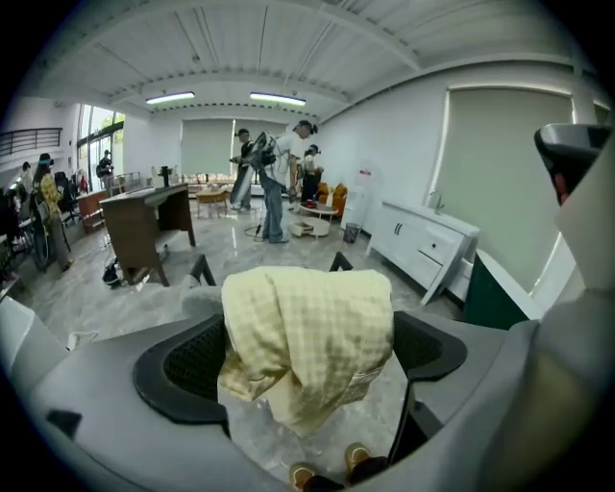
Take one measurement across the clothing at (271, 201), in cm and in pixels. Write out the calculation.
Real size: about 76.6 cm
Opposite edges: (270, 178), (273, 243)
Size in the image = sqrt((273 - 270)^2 + (243 - 178)^2) = 65 px
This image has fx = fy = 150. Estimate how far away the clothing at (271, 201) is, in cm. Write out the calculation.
Distance from the camera = focal length * real size / size in the image = 150 * 76.6 / 65 = 176.8 cm
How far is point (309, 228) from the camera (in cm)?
208.3
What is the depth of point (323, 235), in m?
2.285
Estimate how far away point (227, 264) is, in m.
1.312
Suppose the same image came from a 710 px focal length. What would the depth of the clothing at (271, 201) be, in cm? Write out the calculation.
Distance from the camera = focal length * real size / size in the image = 710 * 76.6 / 65 = 836.7 cm
